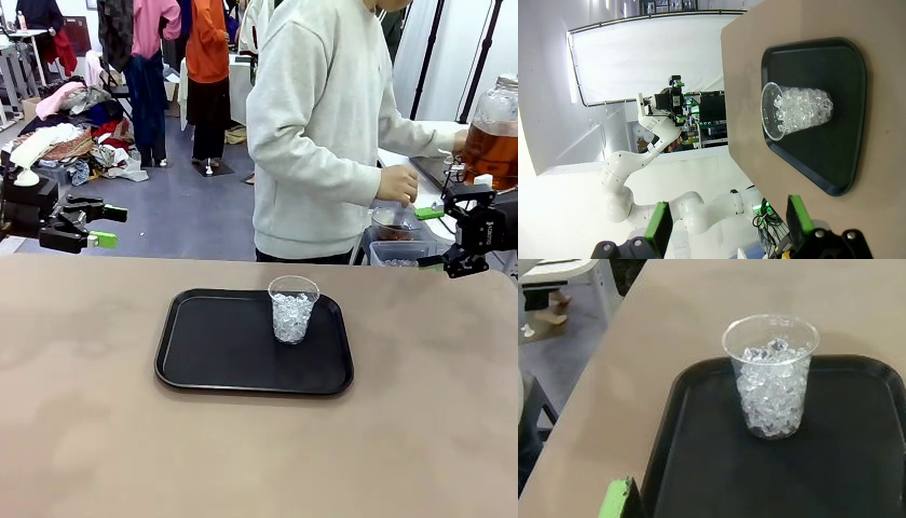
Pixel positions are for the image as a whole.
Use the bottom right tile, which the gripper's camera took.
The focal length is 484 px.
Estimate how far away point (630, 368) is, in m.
0.601
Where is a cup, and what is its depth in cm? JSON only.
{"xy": [769, 379], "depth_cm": 43.3}
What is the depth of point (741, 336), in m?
0.478
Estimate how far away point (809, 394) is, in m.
0.548
